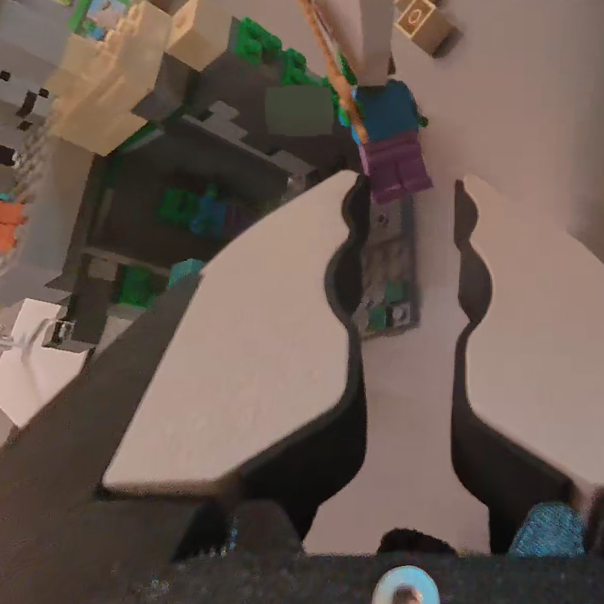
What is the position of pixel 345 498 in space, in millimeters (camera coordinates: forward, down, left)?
(195, 62, -18)

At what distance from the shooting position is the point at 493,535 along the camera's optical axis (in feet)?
0.490

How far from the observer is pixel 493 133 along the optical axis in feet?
0.586

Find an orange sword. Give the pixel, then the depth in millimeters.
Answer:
[327,53], 119 millimeters

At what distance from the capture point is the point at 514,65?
178 millimetres

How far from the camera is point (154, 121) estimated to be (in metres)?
0.216

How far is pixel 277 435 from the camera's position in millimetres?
72

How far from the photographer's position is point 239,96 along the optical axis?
204mm

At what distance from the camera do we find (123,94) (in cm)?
18.2

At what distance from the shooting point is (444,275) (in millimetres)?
182

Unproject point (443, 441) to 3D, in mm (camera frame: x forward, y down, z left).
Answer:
(169, 40, -45)
